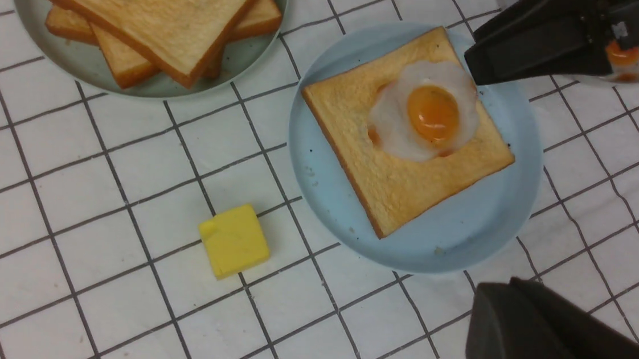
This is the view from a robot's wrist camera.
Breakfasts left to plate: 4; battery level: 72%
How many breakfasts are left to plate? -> There are 4 breakfasts left to plate.
What distance separates the egg at x=425, y=115 from the camera? Round it. -> Approximately 14 inches.
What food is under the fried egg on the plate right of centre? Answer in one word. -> Bread
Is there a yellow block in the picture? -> Yes, a yellow block is lying on the white surface.
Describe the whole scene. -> A blue plate holding a slice of bread topped with a fried egg sits on a white surface with a dark grid pattern. More slices of bread are stacked on a plate at the upper left, and a yellow block lies on the surface. Dark gripper fingers reach in from the right side.
